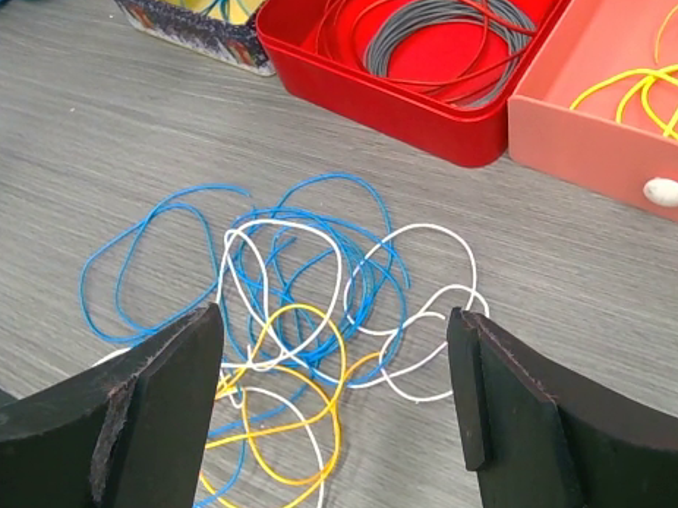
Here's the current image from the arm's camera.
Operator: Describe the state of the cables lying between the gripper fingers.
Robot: They are loosely looped and tangled together.
Operator: Find the distance between pixel x=463, y=88 and the camera. Reply in plain English.
Robot: About 39 centimeters.
Operator: Tell me the distance between pixel x=154, y=442 and the pink tray at x=637, y=164. Reply in plain English.
Robot: Around 29 centimeters, point to point.
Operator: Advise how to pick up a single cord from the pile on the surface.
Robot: Pinch one strand and lift slowly.
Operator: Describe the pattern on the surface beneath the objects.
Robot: It has a grey, streaky wood-grain pattern.
